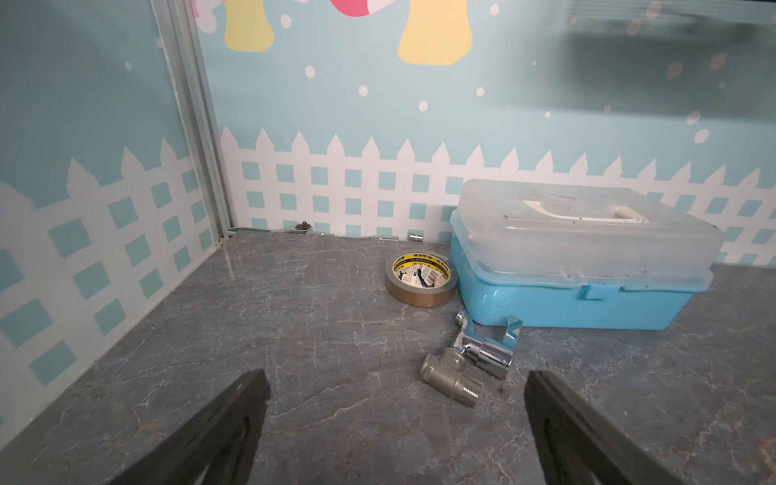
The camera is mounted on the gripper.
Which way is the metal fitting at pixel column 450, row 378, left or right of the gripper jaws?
right
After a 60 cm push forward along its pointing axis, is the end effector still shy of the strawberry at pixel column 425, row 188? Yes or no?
not in view
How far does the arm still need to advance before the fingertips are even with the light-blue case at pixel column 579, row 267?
around 17.3 cm
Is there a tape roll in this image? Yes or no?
yes
